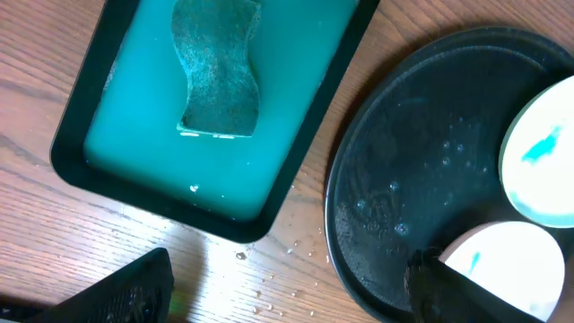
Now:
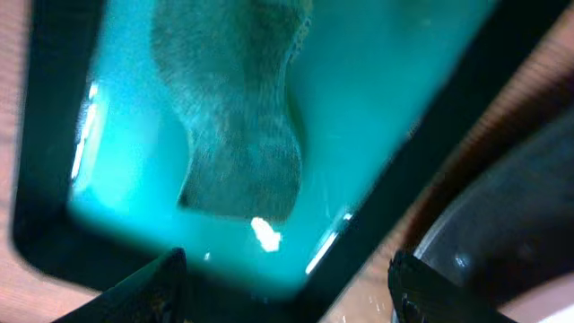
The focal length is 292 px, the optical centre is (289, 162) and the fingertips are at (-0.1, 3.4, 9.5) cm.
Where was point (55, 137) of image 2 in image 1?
[96, 80]
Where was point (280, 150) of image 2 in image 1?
[246, 87]
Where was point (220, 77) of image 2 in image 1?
[211, 39]
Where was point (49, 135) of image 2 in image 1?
[95, 76]
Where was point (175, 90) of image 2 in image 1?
[183, 48]
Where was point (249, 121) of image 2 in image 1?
[228, 67]
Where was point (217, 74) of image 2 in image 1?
[210, 38]
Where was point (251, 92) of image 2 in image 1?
[229, 49]
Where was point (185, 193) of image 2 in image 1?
[185, 115]
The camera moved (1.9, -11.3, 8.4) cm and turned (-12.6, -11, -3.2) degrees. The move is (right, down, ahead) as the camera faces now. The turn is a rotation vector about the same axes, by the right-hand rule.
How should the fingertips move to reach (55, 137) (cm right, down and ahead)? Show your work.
Same point in image 1: (96, 80)
Lens distortion: small
Corrected for the turn = (96, 80) rotated by (12.6, 11, 3.2) degrees = (162, 8)
Parallax in y = 8 - 137 = -129 px
Pixels from centre = 8 - 162 = -154 px
Depth = (focal length * move down - pixels from centre * move ahead) / parallax = (292 * (-11.3) - (-154) * 8.4) / (-129) = (-3299.6 - (-1293.6)) / (-129) = -2006 / (-129) = 15.6 cm
Right of the camera ~ -12.7 cm
Down from the camera ~ -1.3 cm
From the fingertips = (right, down, depth) - fingertips = (-12.7, -1.3, 15.6) - (-0.1, 3.4, 9.5) = (-12.6, -4.7, 6.1) cm
Between the fingers? no
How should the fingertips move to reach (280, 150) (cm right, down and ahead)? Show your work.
Same point in image 1: (246, 87)
Lens distortion: small
Corrected for the turn = (246, 87) rotated by (12.6, 11, 3.2) degrees = (308, 13)
Parallax in y = 13 - 150 = -137 px
Pixels from centre = 13 - 162 = -149 px
Depth = (focal length * move down - pixels from centre * move ahead) / parallax = (292 * (-11.3) - (-149) * 8.4) / (-137) = (-3299.6 - (-1251.6)) / (-137) = -2048 / (-137) = 14.9 cm
Right of the camera = (x - centre x) * depth / focal length = (280 - 289) * 14.9 / 292 = -0.5 cm
Down from the camera = (y - centre y) * depth / focal length = (150 - 162) * 14.9 / 292 = -0.6 cm
From the fingertips = (right, down, depth) - fingertips = (-0.5, -0.6, 14.9) - (-0.1, 3.4, 9.5) = (-0.4, -4.0, 5.4) cm
Between the fingers? no
